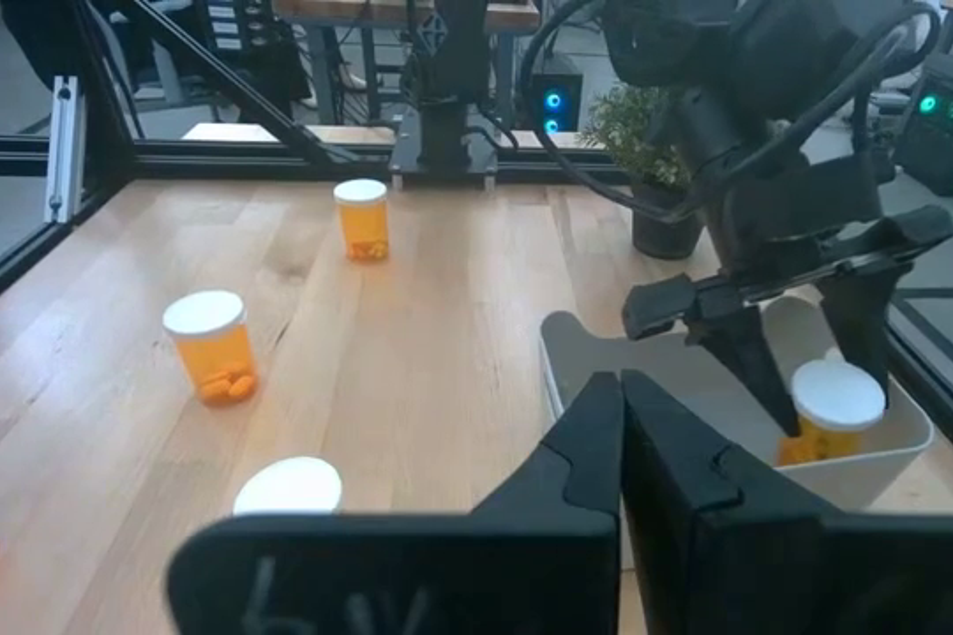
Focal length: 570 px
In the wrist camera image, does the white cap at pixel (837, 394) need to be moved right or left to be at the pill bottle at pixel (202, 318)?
Left.
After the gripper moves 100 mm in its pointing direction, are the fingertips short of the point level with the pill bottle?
Yes.
